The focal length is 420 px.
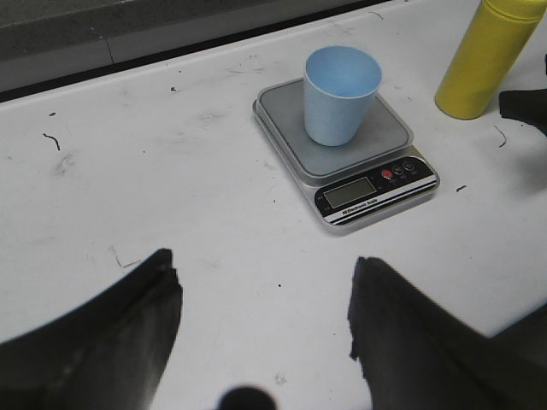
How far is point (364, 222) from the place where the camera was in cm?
43.9

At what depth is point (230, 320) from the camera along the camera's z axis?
1.237ft

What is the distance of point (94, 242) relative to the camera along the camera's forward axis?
0.415 m

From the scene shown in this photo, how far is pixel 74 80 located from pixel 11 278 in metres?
0.274

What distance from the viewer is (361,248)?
42.6 centimetres

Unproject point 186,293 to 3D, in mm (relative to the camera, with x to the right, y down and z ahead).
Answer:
(-81, 100, 390)

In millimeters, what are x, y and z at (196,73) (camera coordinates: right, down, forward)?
(-106, -152, 570)

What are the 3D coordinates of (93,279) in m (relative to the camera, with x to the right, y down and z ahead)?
(-0.168, 0.087, 0.393)

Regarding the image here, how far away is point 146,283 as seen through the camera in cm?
9.6

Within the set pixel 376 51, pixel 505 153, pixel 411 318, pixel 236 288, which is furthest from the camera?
pixel 376 51

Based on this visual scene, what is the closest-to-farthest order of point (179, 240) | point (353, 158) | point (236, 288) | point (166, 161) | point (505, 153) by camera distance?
point (236, 288), point (179, 240), point (353, 158), point (166, 161), point (505, 153)

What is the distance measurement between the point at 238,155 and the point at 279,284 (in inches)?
6.54

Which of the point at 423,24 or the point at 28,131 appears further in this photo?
the point at 423,24

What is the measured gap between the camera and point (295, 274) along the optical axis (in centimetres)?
40.6

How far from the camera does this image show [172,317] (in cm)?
11.2

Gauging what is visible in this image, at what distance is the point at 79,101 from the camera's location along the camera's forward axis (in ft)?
1.730

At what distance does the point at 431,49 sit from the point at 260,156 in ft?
1.098

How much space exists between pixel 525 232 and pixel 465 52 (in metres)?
0.215

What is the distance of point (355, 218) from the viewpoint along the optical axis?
0.423 meters

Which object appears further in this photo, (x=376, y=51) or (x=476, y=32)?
(x=376, y=51)

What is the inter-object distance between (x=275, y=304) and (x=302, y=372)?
62 millimetres

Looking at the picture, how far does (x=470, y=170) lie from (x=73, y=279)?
0.442 meters

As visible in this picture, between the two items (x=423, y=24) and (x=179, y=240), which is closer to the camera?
(x=179, y=240)
